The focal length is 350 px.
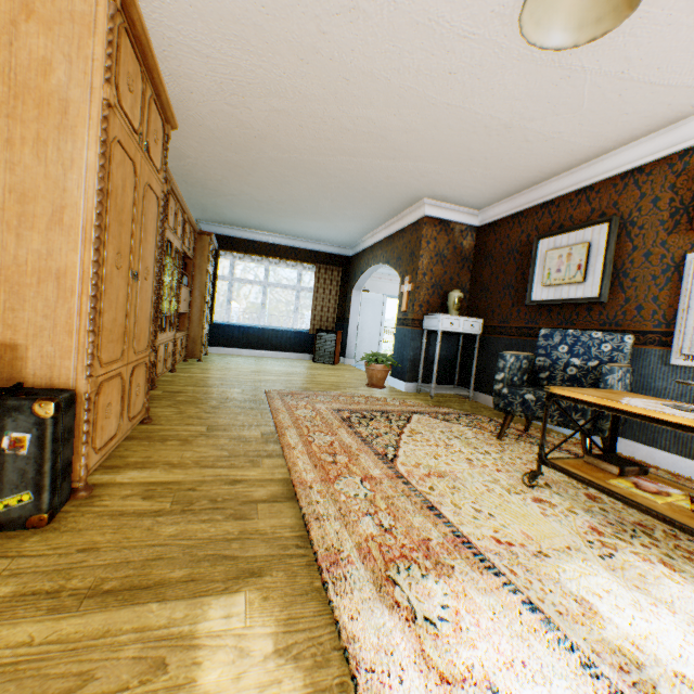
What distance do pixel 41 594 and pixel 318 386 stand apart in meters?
4.50

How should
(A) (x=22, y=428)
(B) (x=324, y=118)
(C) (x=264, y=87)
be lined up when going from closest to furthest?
1. (A) (x=22, y=428)
2. (C) (x=264, y=87)
3. (B) (x=324, y=118)

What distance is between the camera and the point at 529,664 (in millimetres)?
1051

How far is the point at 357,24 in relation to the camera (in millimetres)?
2531

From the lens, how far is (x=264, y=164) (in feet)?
16.3

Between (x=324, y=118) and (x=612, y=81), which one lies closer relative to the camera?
(x=612, y=81)

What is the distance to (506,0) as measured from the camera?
7.36 ft

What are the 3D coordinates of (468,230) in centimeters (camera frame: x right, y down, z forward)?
(215, -205, 610)

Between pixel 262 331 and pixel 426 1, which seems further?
pixel 262 331

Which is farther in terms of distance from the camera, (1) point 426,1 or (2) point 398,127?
(2) point 398,127

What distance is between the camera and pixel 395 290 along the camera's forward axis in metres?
12.3

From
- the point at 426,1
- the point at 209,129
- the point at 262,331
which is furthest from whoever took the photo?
the point at 262,331

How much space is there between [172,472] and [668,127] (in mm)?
5145

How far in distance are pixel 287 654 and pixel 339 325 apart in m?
8.87

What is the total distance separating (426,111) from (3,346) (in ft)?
12.4

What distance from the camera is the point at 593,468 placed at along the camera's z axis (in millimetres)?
2219

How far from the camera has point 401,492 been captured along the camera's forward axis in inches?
83.0

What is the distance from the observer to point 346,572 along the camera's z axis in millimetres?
1380

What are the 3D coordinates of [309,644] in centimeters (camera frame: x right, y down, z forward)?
(-12, 93, 109)

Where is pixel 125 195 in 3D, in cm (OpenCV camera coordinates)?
(-131, -90, 205)

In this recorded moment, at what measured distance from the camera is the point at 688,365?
121 inches

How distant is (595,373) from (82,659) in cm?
408

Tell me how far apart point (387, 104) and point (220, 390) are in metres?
3.78
